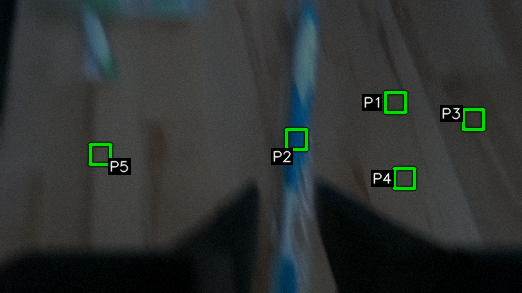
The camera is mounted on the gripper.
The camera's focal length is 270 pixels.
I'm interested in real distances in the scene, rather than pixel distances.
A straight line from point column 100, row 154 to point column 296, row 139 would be 14.0 cm long.
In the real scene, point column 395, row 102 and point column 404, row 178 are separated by 4.3 cm, point to point.
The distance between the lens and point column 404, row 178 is 13.7 cm.
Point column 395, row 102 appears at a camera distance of 14.8 cm.
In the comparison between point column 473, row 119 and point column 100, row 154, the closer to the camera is point column 473, row 119.
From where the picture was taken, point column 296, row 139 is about 14.9 cm away.
